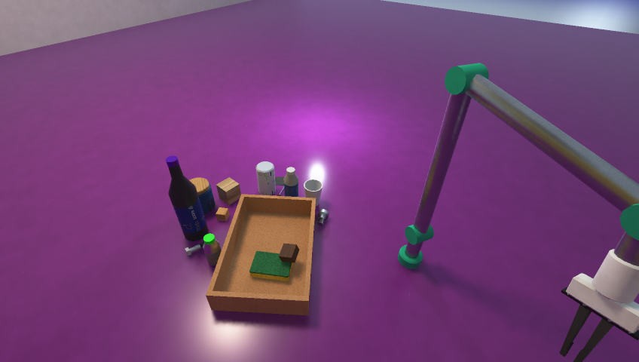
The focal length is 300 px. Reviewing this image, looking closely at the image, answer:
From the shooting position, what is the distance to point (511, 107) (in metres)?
0.53

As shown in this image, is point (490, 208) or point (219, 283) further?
point (490, 208)

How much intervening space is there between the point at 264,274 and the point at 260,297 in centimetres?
10.9

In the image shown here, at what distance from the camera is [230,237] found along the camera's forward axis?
0.91m

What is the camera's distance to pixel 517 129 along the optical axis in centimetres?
53.1

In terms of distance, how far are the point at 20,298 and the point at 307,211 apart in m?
0.83

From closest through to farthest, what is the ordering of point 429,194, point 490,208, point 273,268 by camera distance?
1. point 429,194
2. point 273,268
3. point 490,208

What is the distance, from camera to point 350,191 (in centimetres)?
120.1

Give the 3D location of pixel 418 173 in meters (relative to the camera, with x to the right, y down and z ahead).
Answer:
(0.426, -0.031, 1.304)

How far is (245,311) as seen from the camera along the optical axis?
0.81 metres

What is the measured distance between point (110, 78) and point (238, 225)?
167.7 centimetres

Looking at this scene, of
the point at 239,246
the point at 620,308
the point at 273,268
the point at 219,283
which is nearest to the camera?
the point at 620,308

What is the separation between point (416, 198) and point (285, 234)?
1.731 ft

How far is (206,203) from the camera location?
1.05 metres

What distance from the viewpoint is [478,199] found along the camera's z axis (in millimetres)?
1191

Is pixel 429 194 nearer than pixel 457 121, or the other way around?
pixel 457 121

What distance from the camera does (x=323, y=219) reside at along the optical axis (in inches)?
41.28

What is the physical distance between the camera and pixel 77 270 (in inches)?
35.01

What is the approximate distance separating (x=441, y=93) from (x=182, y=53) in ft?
6.45

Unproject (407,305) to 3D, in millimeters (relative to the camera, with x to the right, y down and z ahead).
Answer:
(243, 346, 841)

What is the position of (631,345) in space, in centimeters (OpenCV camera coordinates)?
(80.3, 42.3, 78.0)

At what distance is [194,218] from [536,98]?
216.7 centimetres
